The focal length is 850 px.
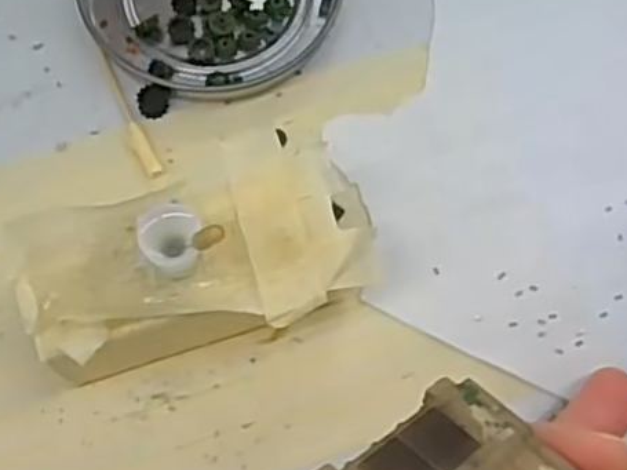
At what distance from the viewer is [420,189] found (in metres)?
0.248

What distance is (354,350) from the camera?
23.2 cm

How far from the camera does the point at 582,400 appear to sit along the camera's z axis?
0.707 ft

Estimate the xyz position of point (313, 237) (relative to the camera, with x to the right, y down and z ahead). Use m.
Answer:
(0.000, 0.001, 0.207)

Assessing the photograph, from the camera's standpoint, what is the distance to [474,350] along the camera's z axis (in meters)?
0.232

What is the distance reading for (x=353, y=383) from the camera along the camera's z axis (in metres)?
0.229

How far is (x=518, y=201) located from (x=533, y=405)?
0.193 ft

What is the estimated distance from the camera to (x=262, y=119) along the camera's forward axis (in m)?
0.255

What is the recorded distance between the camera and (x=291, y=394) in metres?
0.228

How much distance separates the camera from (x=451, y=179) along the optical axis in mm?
249

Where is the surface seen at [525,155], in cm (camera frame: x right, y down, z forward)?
(6.2, -2.3, 25.1)

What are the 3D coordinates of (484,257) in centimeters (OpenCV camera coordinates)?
(4.8, 0.7, 24.1)

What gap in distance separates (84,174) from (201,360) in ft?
0.215

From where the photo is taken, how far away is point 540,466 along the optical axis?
161mm

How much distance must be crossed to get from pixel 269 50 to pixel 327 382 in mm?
104
